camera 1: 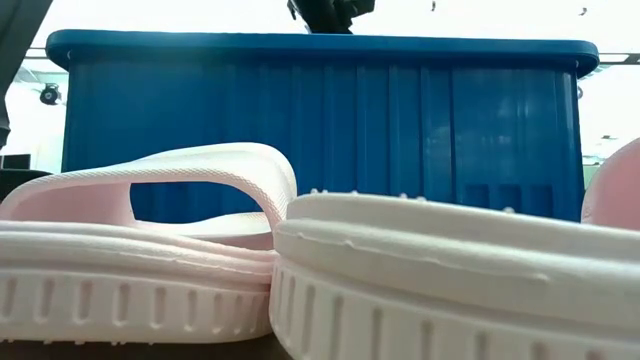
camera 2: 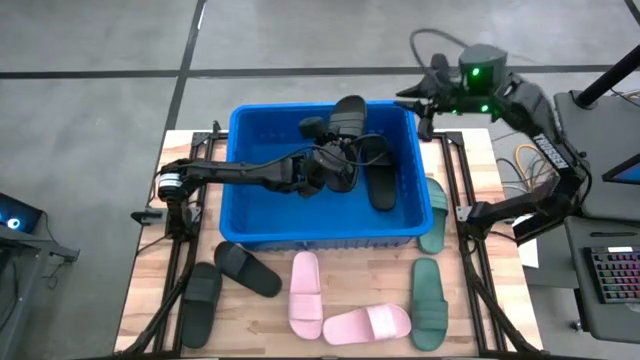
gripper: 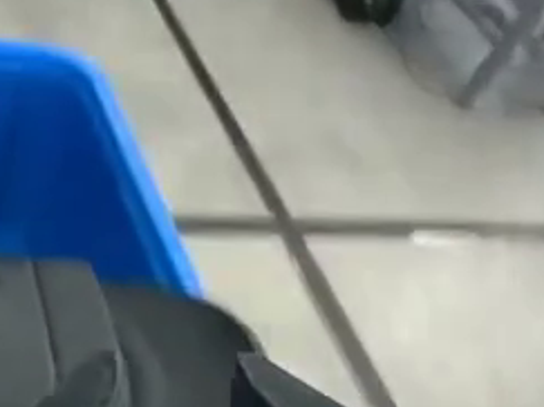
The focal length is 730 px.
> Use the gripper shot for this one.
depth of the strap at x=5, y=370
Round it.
Roughly 0.2 m from the viewpoint.
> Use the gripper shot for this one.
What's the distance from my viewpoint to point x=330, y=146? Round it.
About 2.8 m from the camera.
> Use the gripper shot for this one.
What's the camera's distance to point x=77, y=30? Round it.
2.6 m from the camera.
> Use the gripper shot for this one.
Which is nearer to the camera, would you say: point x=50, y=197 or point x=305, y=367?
Looks like point x=50, y=197.
